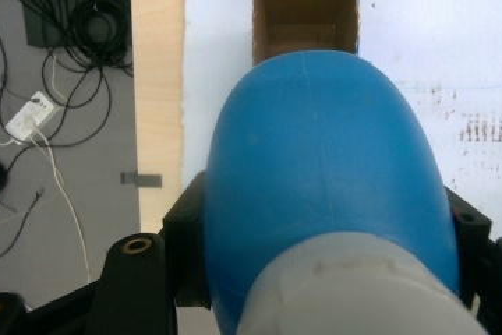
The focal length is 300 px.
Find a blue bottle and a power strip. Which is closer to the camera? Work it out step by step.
Blue bottle: pixel (321, 168), depth ~ 7.0 cm
Power strip: pixel (28, 116), depth ~ 122.4 cm
Compare the depths: 7.0 < 122.4
Closer: blue bottle
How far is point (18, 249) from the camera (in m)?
1.332
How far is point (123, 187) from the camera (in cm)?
124.5
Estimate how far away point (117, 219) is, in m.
1.270
